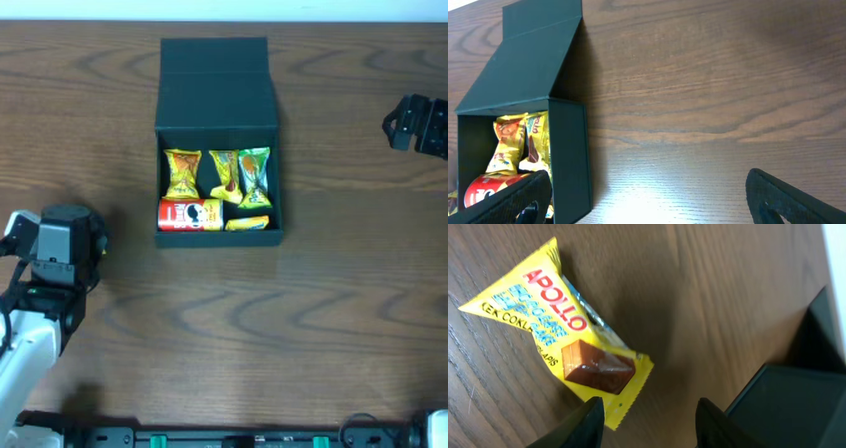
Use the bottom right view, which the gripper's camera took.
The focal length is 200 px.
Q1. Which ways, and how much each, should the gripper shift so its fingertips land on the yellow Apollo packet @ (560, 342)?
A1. Left 1.9 inches, up 0.8 inches, forward 1.0 inches.

